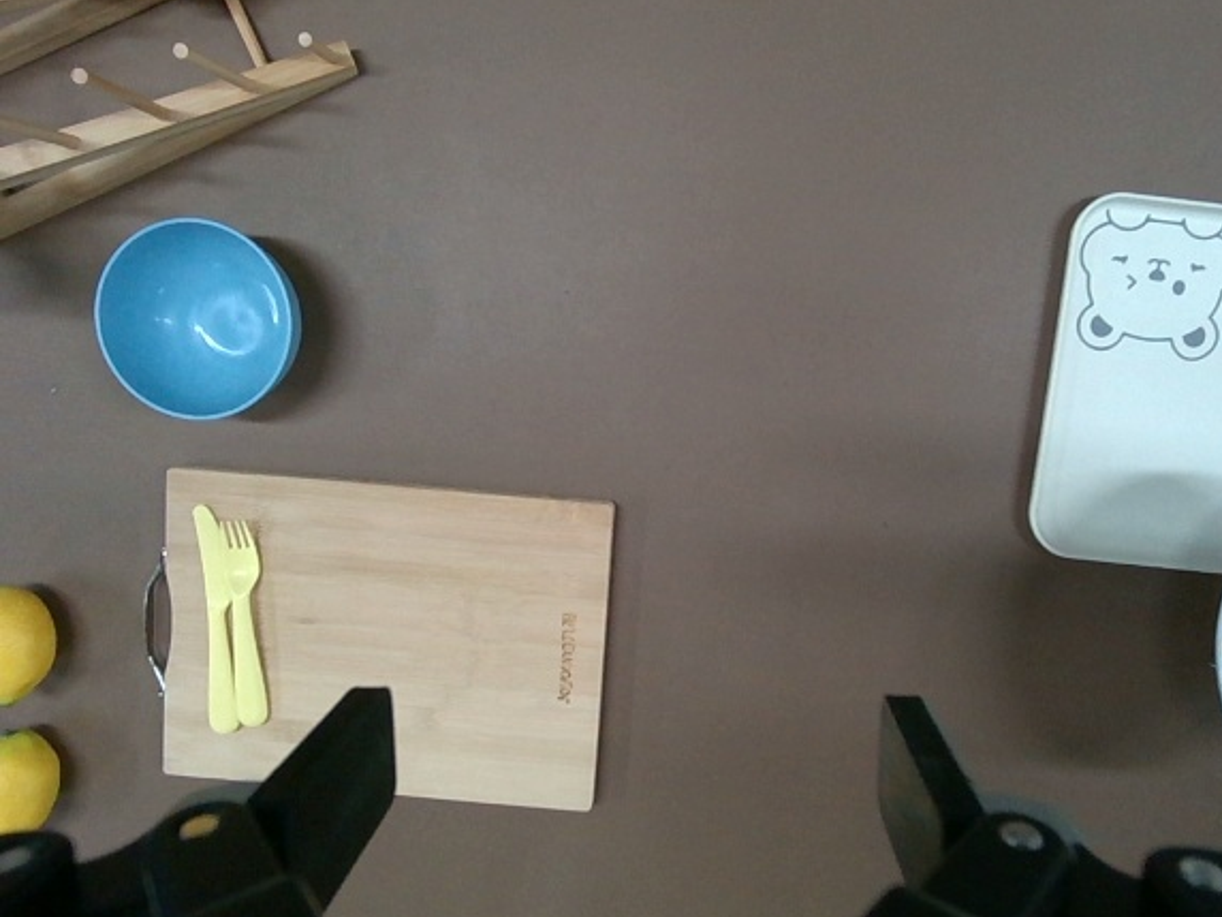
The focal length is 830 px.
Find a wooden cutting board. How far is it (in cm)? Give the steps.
Location: (462, 601)
Edge pixels: (174, 621), (604, 658)
Size in pixels = sqrt((604 - 174)**2 + (658 - 621)**2) = 432 px
Actual size ~ 32.4 cm
Distance from the camera = focal length * actual size / size in pixels = 830 * 32.4 / 432 = 62.2 cm
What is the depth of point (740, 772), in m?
0.634
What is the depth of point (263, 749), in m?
0.626
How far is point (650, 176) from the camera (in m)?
0.592
